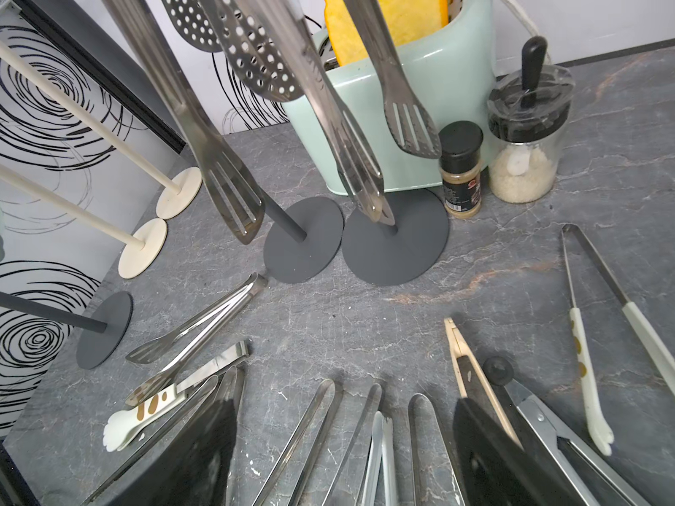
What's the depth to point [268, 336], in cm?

38.3 cm.

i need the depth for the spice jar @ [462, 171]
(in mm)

It's roughly 267 mm from the lens.

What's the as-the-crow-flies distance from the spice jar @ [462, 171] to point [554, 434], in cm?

About 21.0 cm.

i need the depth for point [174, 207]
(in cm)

Roughly 64.8 cm from the viewpoint.

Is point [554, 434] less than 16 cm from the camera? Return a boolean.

False

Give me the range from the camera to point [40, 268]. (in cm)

Looks like 62.1 cm.

